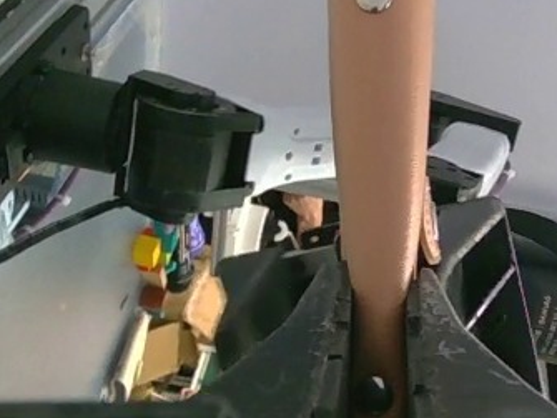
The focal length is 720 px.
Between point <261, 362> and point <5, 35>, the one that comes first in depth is point <261, 362>.
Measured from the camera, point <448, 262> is 19cm away.
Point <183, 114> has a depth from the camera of 45cm.
